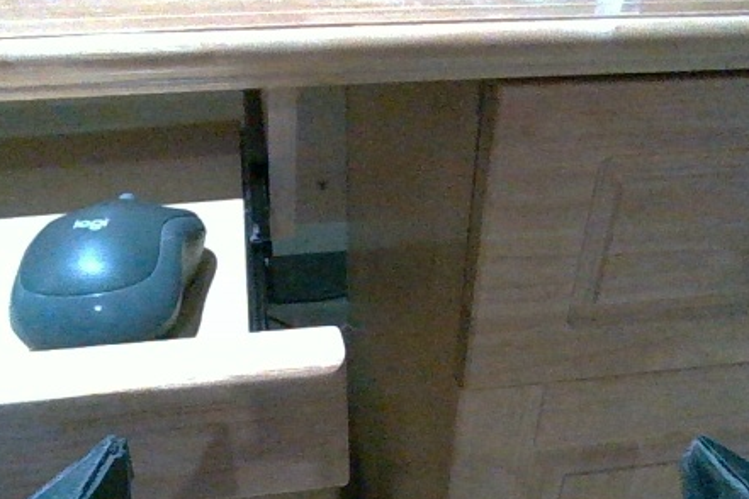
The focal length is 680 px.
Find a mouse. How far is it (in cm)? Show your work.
Pixel: (107, 270)
Opposite edges: (16, 278), (199, 261)
Size in pixels = √((199 - 16)² + (278 - 261)²) = 184 px
True size ≈ 6.0 cm
Depth = focal length × true size / size in pixels = 680 × 6.0 / 184 = 22.2 cm
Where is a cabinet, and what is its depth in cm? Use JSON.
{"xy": [651, 391], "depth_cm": 46.8}
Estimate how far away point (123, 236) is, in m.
0.223
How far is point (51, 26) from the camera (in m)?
0.317
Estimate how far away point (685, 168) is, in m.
0.375
